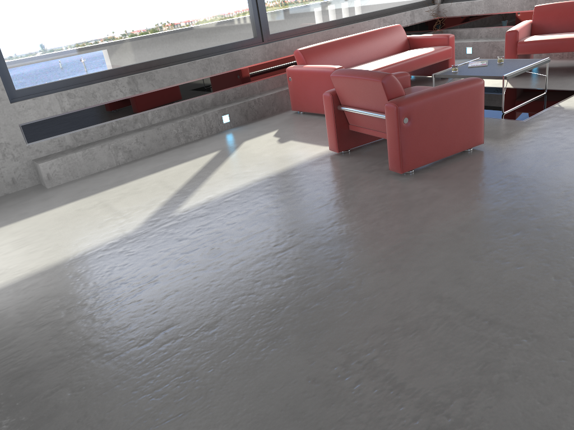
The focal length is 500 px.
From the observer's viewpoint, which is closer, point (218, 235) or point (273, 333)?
point (273, 333)

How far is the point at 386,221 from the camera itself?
3.65 m

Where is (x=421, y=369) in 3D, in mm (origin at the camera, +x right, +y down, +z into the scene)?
(610, 699, 2250)

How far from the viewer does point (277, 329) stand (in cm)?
268

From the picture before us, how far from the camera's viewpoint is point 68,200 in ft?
17.2

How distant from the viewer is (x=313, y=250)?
342 cm

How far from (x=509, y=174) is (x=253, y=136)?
3341 mm

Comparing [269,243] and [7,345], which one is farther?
[269,243]

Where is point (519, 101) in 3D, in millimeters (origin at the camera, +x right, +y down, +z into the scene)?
(2849, -1398, 6094)

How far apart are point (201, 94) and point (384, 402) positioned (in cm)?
574

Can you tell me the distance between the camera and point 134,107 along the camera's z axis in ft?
21.2

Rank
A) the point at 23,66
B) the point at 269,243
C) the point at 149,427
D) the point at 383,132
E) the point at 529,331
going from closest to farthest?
the point at 149,427, the point at 529,331, the point at 269,243, the point at 383,132, the point at 23,66

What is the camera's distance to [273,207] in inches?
166

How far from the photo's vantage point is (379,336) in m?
2.50

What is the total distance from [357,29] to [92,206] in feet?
18.8

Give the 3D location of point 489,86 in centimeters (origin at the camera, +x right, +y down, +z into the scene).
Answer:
(286, -181, 701)

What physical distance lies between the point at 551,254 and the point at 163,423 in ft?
7.66

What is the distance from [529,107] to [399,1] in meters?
4.51

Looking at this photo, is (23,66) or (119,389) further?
(23,66)

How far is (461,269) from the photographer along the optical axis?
2.93m

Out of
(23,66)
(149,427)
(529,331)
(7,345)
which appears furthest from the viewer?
(23,66)

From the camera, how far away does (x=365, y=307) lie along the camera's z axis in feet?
8.99

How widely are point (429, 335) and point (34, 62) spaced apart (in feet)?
17.9
